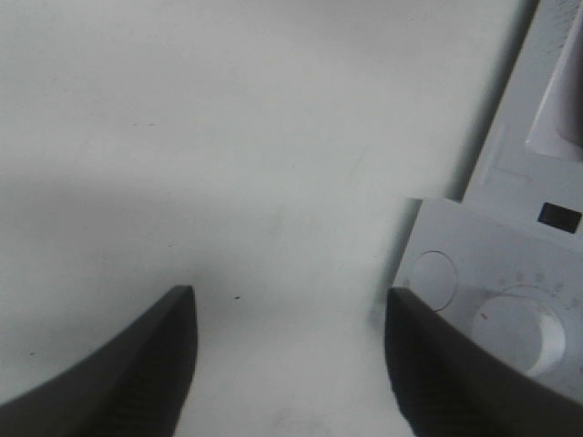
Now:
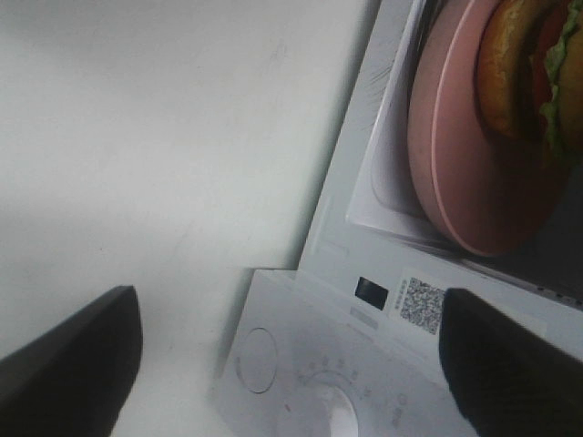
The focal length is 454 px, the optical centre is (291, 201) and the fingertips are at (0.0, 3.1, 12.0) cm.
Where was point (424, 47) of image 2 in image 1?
out of view
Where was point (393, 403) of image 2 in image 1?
out of view
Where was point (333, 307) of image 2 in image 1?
[523, 228]
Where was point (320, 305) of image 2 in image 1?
[507, 226]
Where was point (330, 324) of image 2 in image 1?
[525, 242]
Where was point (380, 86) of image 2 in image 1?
[569, 7]
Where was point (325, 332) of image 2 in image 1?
[517, 251]
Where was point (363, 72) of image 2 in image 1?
out of view
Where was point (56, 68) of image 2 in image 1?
out of view
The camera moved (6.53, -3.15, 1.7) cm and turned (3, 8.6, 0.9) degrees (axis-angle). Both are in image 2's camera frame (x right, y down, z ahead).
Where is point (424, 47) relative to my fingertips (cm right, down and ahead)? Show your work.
Same point in image 1: out of view, so can't triangulate
Depth ≈ 27.8 cm
Right of the camera ≈ 8.0 cm
Down from the camera ≈ -9.3 cm
From the fingertips = (right, down, depth) − fingertips = (8.0, -9.3, 27.8) − (0.0, 3.1, 12.0) = (8.0, -12.4, 15.8) cm
Between the fingers? no
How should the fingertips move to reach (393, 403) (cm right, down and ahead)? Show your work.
Same point in image 1: out of view, so can't triangulate
Depth ≈ 20.2 cm
Right of the camera = (x − centre x) × depth ÷ focal length = (393 − 291) × 20.2 ÷ 454 = 4.5 cm
Down from the camera = (y − centre y) × depth ÷ focal length = (403 − 201) × 20.2 ÷ 454 = 9.0 cm
From the fingertips = (right, down, depth) − fingertips = (4.5, 9.0, 20.2) − (0.0, 3.1, 12.0) = (4.5, 5.9, 8.2) cm
Between the fingers? no
